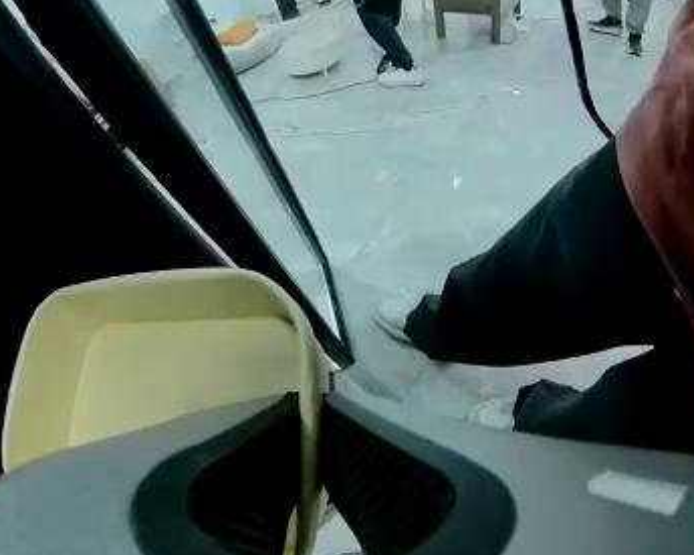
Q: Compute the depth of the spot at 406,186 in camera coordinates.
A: roughly 1.21 m
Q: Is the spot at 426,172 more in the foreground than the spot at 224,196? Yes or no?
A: no
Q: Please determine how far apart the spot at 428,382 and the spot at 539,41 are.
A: roughly 2.48 m
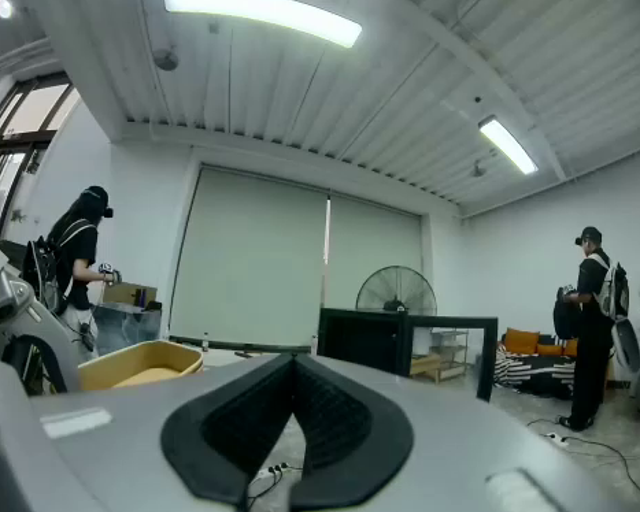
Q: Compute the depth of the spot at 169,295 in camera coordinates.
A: roughly 1.87 m
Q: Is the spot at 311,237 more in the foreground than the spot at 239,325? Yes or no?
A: no
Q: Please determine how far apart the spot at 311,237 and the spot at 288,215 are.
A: roughly 0.42 m
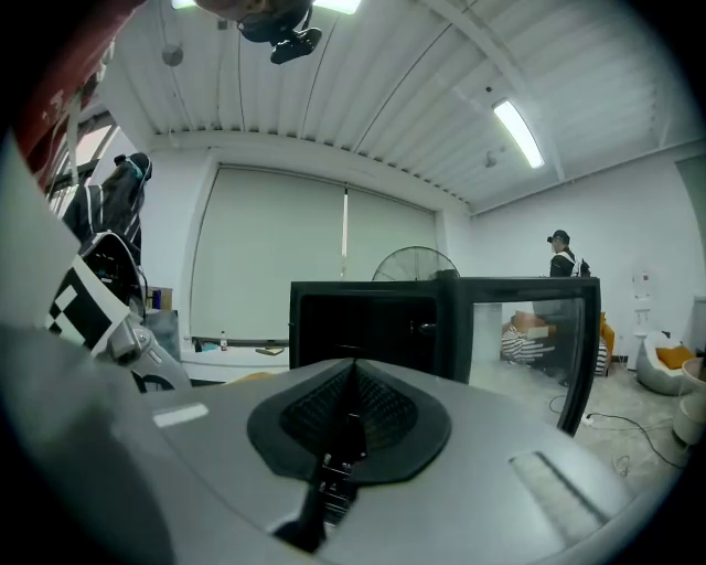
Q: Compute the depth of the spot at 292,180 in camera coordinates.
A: roughly 1.92 m
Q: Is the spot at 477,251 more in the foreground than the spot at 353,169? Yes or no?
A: no
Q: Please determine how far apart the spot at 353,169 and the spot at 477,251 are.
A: roughly 2.78 m
